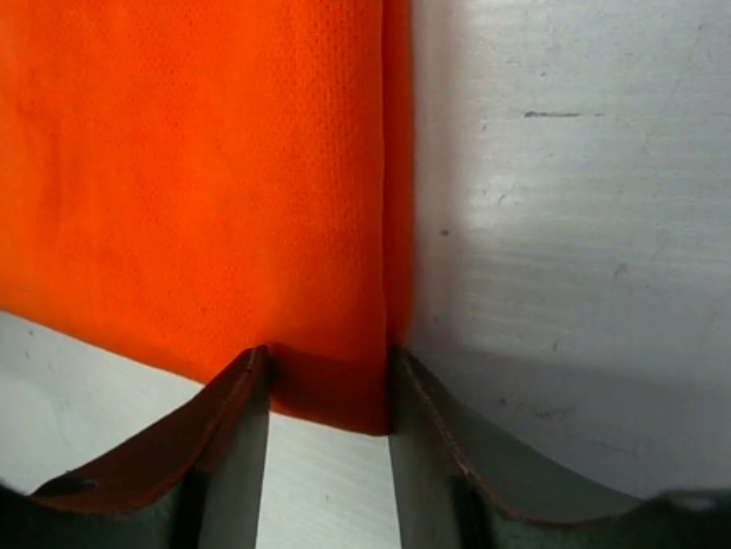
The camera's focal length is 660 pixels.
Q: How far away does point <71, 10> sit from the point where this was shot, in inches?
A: 6.5 inches
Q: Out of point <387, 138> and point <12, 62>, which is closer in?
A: Point <387, 138>
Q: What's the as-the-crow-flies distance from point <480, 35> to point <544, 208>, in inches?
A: 1.3 inches
